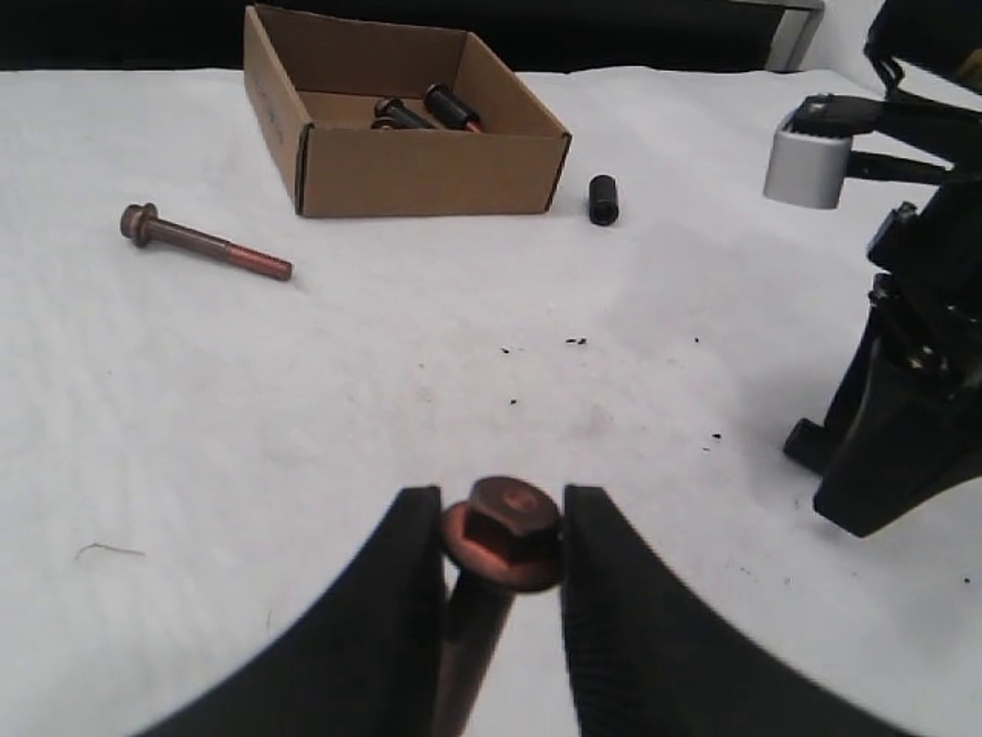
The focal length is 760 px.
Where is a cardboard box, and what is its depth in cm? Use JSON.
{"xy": [318, 69], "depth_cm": 49.3}
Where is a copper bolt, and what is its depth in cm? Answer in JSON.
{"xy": [141, 226], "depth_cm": 33.5}
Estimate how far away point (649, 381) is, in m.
0.351
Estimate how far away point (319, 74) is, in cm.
49.5
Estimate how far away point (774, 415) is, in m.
0.353
